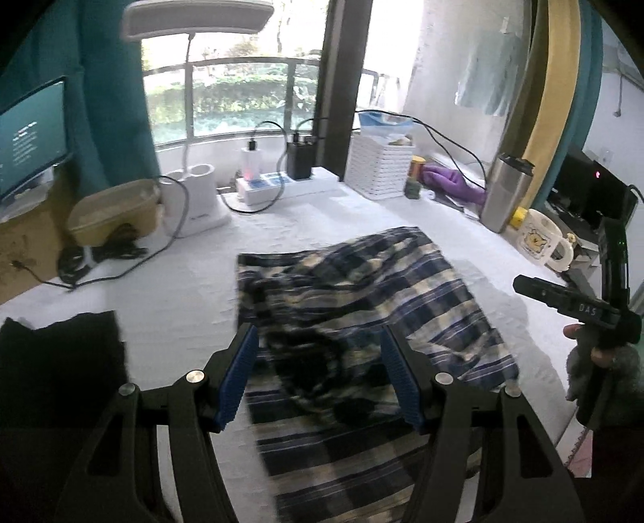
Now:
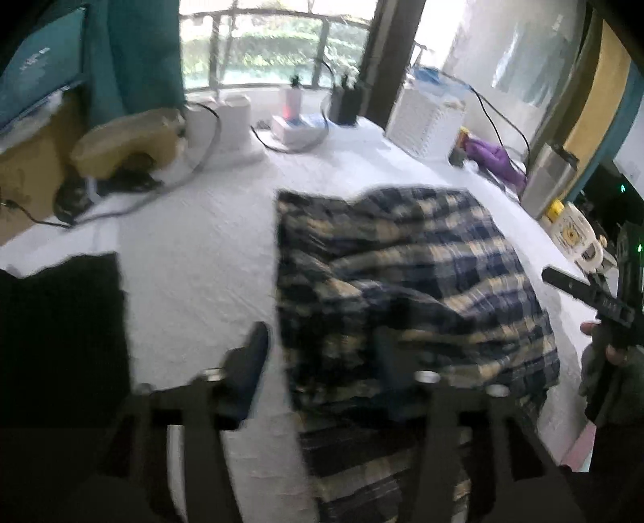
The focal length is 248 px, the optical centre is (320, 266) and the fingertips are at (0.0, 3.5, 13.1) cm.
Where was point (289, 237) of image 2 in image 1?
[248, 294]
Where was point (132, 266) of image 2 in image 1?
[127, 322]
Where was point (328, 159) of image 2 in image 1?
[286, 216]
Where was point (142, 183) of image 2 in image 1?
[130, 251]
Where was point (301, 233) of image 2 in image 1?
[258, 291]
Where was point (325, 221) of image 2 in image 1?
[279, 278]
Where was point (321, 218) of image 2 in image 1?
[275, 276]
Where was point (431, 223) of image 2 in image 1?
[380, 275]
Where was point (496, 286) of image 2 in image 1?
[444, 320]
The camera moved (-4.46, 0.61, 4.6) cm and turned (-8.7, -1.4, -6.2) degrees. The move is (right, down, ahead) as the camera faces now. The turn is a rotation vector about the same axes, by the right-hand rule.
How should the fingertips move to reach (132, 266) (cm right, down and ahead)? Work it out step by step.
Match in image 1: (127, 322)
Lens distortion: too large to triangulate
Depth by eye ≈ 16.7 cm
Right of the camera ≈ -16.1 cm
Down from the camera ≈ 0.0 cm
Offset = (right, down, depth) - fingertips = (-16.1, 0.0, 16.7) - (0.0, 3.5, 13.1) = (-16.1, -3.5, 3.6) cm
Is that point where the fingertips would close? no
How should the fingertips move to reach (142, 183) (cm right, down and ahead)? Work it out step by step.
Match in image 1: (130, 251)
Lens distortion: too large to triangulate
Depth by eye ≈ 22.3 cm
Right of the camera ≈ -20.8 cm
Down from the camera ≈ -9.7 cm
Offset = (right, down, depth) - fingertips = (-20.8, -9.7, 22.3) - (0.0, 3.5, 13.1) = (-20.8, -13.2, 9.2) cm
Is that point where the fingertips would close? no
